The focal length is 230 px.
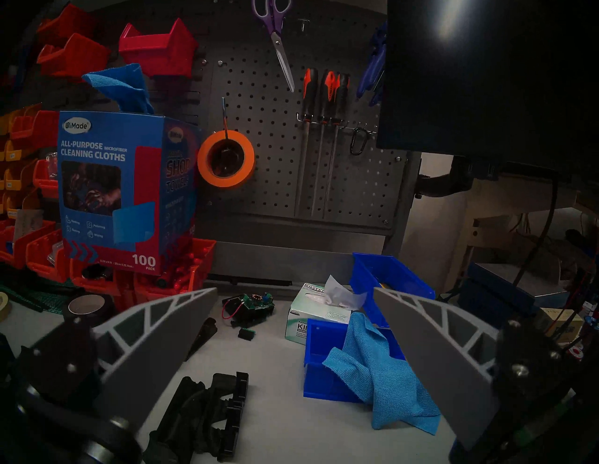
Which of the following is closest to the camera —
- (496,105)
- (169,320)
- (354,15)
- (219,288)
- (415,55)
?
(169,320)

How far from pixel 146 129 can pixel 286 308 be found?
466 millimetres

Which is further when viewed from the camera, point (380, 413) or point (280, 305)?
point (280, 305)

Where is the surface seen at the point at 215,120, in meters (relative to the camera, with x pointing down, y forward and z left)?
(-0.236, 0.470, 0.172)

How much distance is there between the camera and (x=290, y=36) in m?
0.433

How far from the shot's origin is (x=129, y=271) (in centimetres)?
33.5

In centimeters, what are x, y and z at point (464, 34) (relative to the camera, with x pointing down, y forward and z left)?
(-23.5, 20.4, -20.3)

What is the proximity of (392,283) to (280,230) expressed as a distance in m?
0.290

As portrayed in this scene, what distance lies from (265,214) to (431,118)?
1.228ft

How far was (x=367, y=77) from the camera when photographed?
0.389m

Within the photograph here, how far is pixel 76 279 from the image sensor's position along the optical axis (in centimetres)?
34.7

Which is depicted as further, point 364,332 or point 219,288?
point 219,288

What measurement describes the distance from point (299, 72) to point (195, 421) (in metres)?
0.622

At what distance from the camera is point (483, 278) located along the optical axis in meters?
0.537

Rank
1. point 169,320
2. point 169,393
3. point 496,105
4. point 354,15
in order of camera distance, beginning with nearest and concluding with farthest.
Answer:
point 169,320, point 496,105, point 169,393, point 354,15

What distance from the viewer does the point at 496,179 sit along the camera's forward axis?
23.5 centimetres

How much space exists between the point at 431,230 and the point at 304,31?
657 millimetres

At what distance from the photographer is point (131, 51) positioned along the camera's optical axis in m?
0.304

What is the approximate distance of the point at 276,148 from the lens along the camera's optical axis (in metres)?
0.492

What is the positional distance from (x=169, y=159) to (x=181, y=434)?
0.351m

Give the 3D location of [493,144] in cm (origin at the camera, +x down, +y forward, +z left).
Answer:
(-9.4, 21.4, -21.8)

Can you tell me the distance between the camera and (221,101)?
0.461m

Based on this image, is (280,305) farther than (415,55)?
Yes
